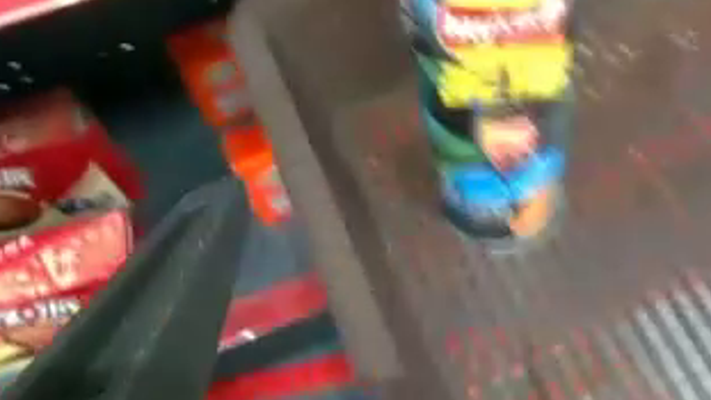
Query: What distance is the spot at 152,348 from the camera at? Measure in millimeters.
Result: 90 millimeters.
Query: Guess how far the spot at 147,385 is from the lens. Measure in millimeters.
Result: 88 millimeters.
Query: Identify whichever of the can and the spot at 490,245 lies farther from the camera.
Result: The spot at 490,245.
